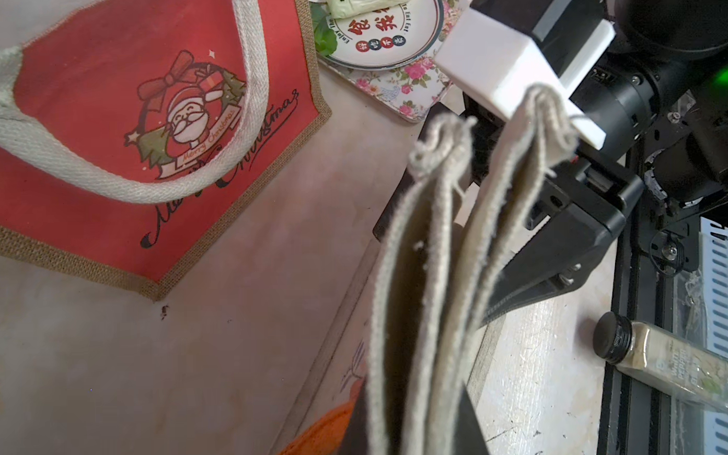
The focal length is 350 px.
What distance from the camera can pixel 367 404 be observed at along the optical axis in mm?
69

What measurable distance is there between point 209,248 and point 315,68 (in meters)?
0.201

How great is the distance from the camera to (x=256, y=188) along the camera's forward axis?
1.269 feet

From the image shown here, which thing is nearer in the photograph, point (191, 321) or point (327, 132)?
point (191, 321)

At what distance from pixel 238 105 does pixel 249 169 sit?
0.244 ft

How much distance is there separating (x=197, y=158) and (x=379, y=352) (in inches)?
11.85

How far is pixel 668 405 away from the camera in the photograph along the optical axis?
323mm

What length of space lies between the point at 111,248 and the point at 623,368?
0.444 m

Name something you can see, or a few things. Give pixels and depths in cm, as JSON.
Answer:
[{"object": "red burlap-trimmed bag", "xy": [160, 120], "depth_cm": 26.8}]

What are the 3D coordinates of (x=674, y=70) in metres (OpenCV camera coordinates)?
(0.164, -0.077, 0.159)

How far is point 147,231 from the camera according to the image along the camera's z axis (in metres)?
0.319

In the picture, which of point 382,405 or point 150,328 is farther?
point 150,328

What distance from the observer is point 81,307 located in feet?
1.176

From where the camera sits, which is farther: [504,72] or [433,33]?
[433,33]

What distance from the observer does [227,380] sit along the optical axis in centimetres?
33.9

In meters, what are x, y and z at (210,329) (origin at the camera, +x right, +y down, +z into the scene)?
(-0.137, 0.085, 0.352)

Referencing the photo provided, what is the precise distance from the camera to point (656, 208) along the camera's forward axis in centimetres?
37.3

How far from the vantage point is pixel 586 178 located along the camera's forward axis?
14.9cm
